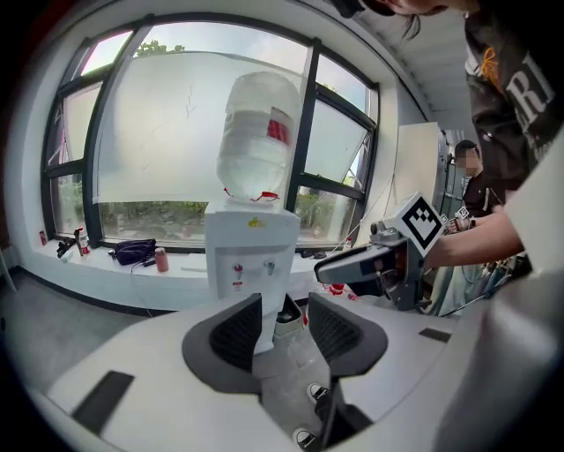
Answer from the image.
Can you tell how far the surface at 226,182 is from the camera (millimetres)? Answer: approx. 386 millimetres
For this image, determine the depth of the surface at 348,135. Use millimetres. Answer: approx. 1146 millimetres
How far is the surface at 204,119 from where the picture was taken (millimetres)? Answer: approx. 712 millimetres
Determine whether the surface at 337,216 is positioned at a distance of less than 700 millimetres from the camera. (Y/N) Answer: N
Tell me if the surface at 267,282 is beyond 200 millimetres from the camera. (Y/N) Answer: Y
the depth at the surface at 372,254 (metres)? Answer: approx. 0.153 metres
